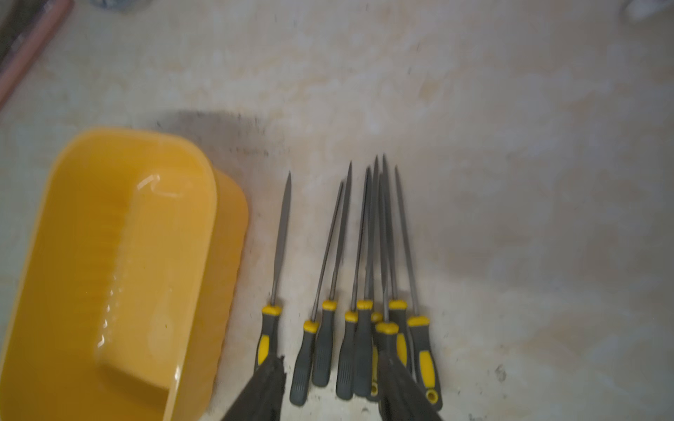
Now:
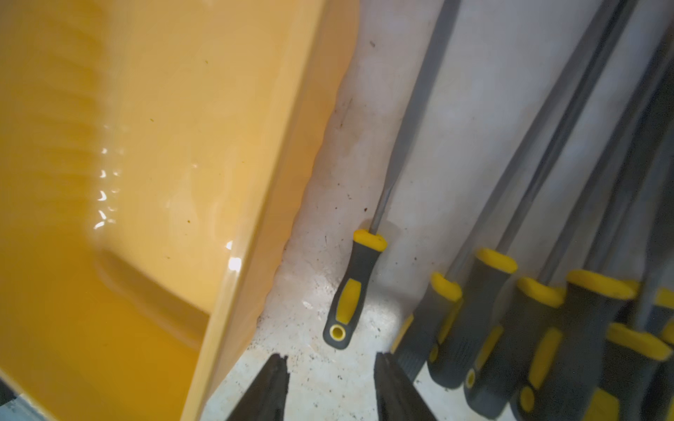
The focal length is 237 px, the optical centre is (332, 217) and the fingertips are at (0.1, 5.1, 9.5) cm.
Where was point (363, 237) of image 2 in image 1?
[266, 309]
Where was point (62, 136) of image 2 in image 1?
[87, 289]
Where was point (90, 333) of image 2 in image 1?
out of view
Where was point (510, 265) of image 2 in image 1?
[333, 306]
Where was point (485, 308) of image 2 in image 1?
[327, 332]
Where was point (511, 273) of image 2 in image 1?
[334, 310]
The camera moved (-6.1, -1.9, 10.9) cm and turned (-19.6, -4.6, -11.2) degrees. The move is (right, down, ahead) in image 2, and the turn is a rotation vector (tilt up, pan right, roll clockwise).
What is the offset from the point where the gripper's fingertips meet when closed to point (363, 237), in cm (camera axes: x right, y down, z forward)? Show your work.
Match in image 1: (266, 309)
Lens distortion: small
Without the rotation = (266, 309) rotated by (19.6, 4.6, 11.2) degrees = (282, 212)
Shift in x = 282 - 363 = -81 px
Pixels from centre = 282 - 332 = -50 px
Depth = (focal length × move right - pixels from centre × move ahead) / shift = (237 × (-6.1) - (-50) × 10.9) / (-81) = (-1445.7 - (-545)) / (-81) = -900.7 / (-81) = 11.1 cm
Right of the camera = (x - centre x) × depth / focal length = (363 - 332) × 11.1 / 237 = 1.5 cm
Down from the camera = (y - centre y) × depth / focal length = (237 - 217) × 11.1 / 237 = 0.9 cm
Offset = (right, down, depth) - fingertips = (1.5, 0.9, 11.1) - (0.1, 5.1, 9.5) = (1.4, -4.2, 1.6) cm
Between the fingers? no
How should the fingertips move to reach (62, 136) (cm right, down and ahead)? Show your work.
Match in image 1: (87, 289)
Lens distortion: small
Without the rotation = (87, 289) rotated by (19.6, 4.6, 11.2) degrees = (125, 161)
Shift in x = 125 - 62 = 63 px
Pixels from centre = 125 - 332 = -207 px
Depth = (focal length × move right - pixels from centre × move ahead) / shift = (237 × (-6.1) - (-207) × 10.9) / 63 = (-1445.7 - (-2256.3)) / 63 = 810.6 / 63 = 12.9 cm
Right of the camera ≈ -14.8 cm
Down from the camera ≈ -4.2 cm
Offset = (right, down, depth) - fingertips = (-14.8, -4.2, 12.9) - (0.1, 5.1, 9.5) = (-14.9, -9.3, 3.4) cm
Between the fingers? no
